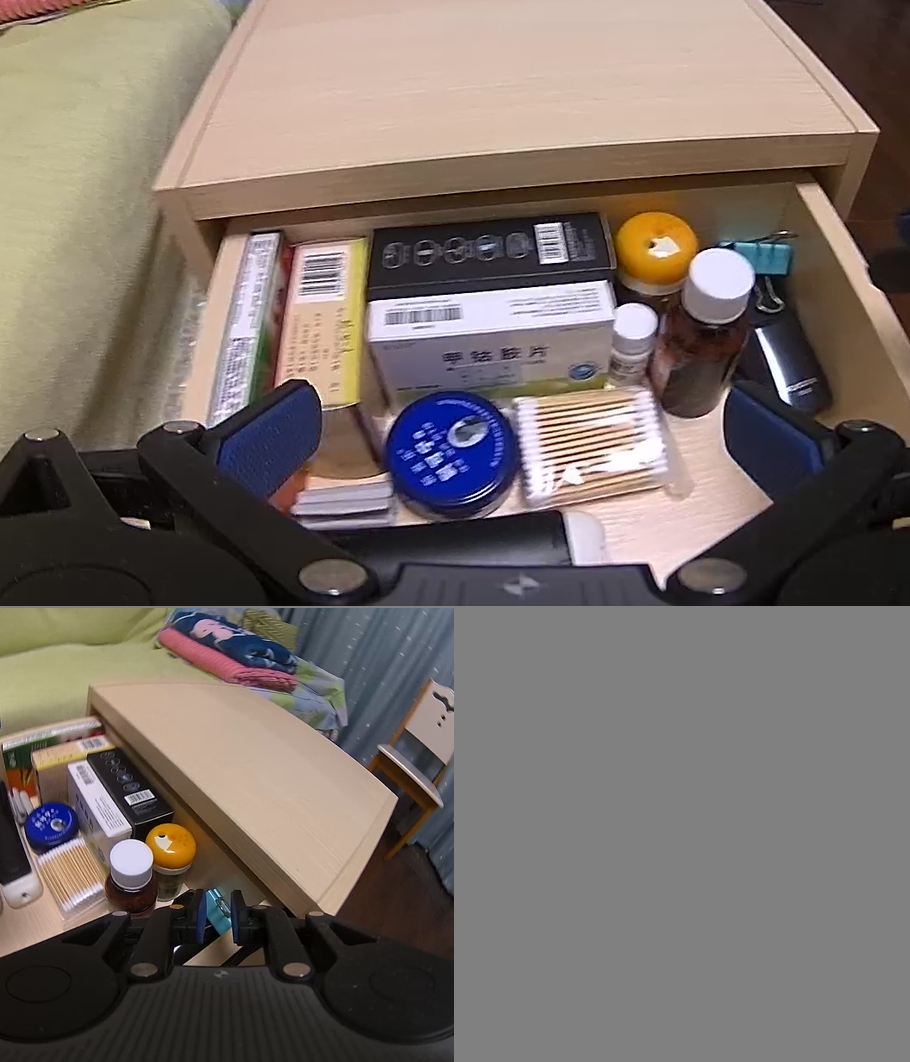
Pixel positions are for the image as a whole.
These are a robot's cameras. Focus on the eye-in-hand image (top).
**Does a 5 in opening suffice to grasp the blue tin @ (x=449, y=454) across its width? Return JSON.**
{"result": true}

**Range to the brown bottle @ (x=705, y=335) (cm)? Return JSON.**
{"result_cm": 28.7}

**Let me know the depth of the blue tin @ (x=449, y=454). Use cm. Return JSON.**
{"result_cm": 29.2}

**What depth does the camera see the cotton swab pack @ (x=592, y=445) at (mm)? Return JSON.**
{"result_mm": 304}

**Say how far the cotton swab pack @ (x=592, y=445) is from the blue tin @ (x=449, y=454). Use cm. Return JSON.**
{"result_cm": 7.0}

